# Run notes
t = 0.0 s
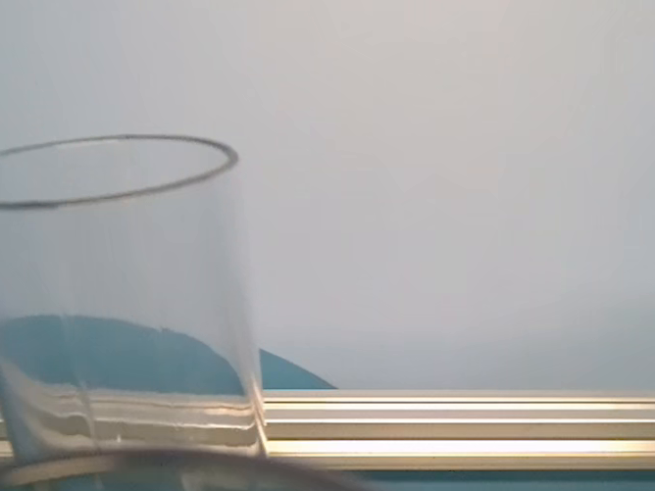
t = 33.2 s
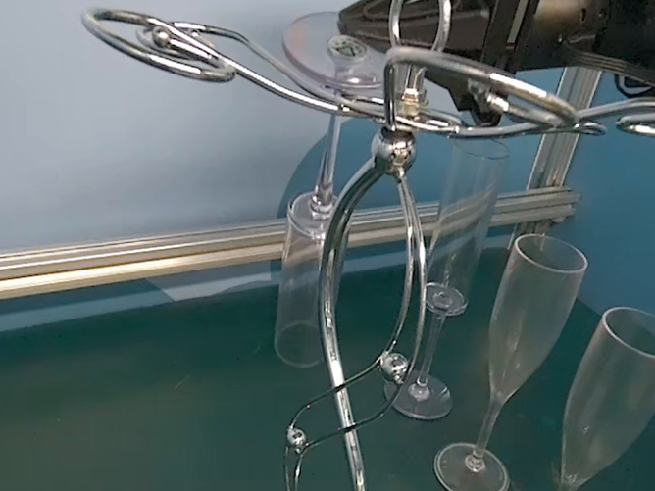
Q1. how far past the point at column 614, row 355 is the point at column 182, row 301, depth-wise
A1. It's 12.8 in farther away.

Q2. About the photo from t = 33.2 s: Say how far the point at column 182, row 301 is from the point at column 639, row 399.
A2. Straight line: 18.7 in.

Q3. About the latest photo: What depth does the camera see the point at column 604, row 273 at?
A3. Looks like 34.6 in.

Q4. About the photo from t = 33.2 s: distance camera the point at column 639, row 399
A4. That's 15.3 in.

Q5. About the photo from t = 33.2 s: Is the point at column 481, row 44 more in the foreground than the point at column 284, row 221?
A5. yes

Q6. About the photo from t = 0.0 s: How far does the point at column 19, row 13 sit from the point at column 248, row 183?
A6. approx 4.6 in

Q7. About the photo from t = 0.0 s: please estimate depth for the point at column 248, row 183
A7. It's about 13.2 in away.

